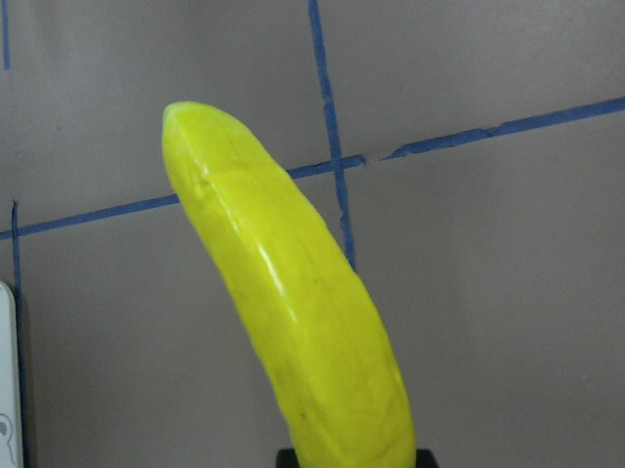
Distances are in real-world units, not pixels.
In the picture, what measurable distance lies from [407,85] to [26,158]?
1.472 ft

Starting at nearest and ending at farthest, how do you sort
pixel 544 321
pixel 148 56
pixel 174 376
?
pixel 544 321, pixel 174 376, pixel 148 56

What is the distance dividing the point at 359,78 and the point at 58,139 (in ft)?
1.17

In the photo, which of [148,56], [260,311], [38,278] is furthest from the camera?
[38,278]

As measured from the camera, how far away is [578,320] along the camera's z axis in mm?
337

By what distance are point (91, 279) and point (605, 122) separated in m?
0.51

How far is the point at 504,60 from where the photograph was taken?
36.6cm

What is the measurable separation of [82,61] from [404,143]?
1.265 feet

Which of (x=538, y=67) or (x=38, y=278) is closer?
(x=538, y=67)

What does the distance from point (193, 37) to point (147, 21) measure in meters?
0.07

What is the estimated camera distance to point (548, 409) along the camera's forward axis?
340 millimetres

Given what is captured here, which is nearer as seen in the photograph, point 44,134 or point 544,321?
point 544,321

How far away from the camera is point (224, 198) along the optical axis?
0.15 m

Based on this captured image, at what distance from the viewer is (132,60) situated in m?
0.49

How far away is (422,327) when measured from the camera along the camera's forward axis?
37.4cm

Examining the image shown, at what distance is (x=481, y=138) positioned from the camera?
0.37 meters

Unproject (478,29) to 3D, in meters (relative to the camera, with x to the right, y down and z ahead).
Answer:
(0.137, -0.169, 0.375)

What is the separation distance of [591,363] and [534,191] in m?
0.13

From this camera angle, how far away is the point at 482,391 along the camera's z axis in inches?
13.99

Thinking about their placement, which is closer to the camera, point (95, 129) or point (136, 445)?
point (136, 445)

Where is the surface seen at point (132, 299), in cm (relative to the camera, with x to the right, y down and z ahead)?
(-18.9, 7.0, 47.2)

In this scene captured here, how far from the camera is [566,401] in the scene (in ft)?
1.10

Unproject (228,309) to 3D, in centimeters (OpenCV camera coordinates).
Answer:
(-8.2, 7.4, 43.4)
